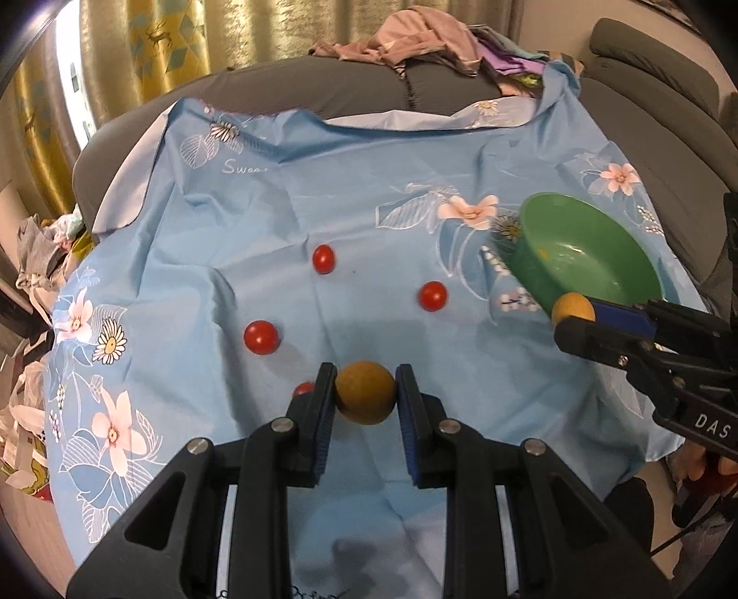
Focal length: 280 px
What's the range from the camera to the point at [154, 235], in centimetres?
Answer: About 33.3cm from the camera.
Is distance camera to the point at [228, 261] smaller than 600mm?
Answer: yes
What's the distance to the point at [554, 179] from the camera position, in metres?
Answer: About 0.495m.
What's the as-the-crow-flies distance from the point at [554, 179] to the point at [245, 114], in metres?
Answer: Looks like 0.635m.
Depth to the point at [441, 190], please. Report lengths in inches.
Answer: It's 14.9in away.
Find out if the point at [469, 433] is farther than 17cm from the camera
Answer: no
